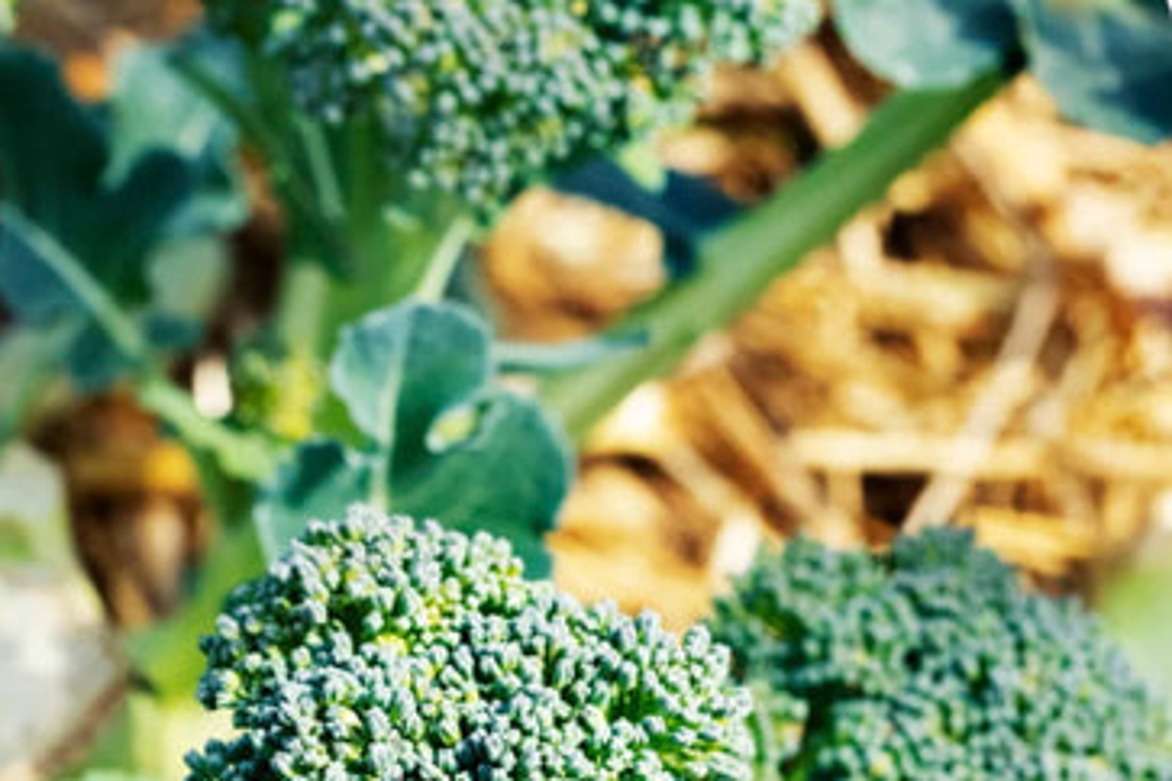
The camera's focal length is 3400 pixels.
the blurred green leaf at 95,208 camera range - 52.5 centimetres.
